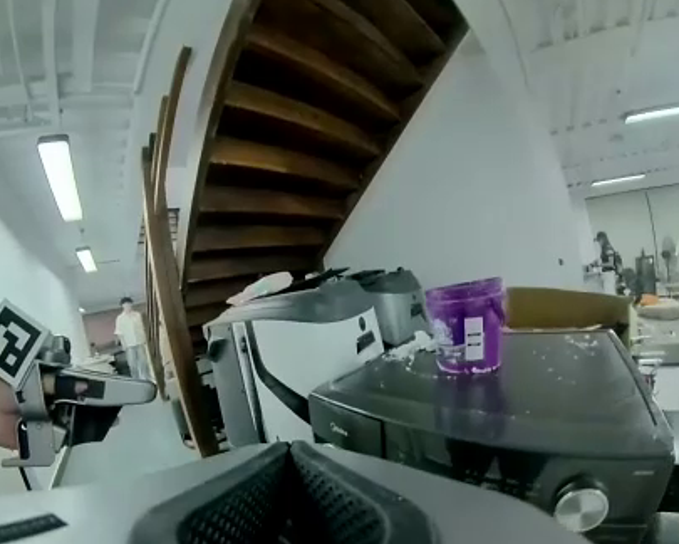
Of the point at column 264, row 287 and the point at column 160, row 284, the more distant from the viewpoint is the point at column 160, row 284.
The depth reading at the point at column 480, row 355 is 46 cm.
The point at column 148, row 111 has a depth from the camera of 124 cm.
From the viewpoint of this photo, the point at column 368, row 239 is 197 cm away.
